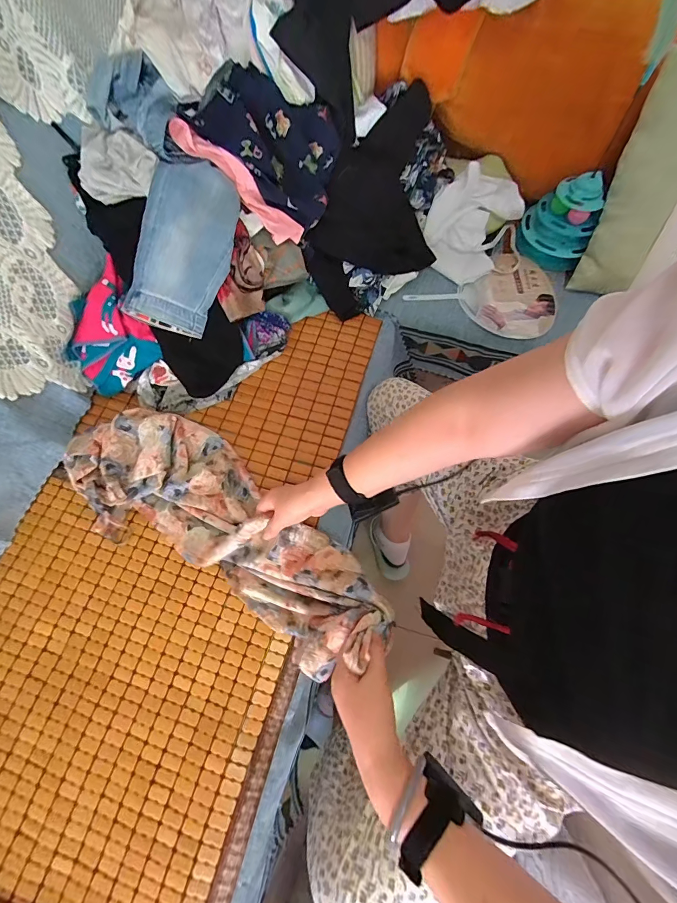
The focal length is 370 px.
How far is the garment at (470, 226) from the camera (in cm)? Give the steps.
Edge pixels: (500, 160), (436, 272)
True span ≈ 29.7 cm
Span in pixels = √((500 − 436)² + (272 − 160)²) = 129 px
Distance = focal length × true span ÷ span in pixels = 370 × 29.7 ÷ 129 = 85.2 cm
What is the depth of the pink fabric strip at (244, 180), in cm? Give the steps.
Edge pixels: (173, 117), (298, 242)
True span ≈ 32.0 cm
Span in pixels = √((298 − 173)² + (242 − 117)²) = 177 px
Distance = focal length × true span ÷ span in pixels = 370 × 32.0 ÷ 177 = 66.9 cm
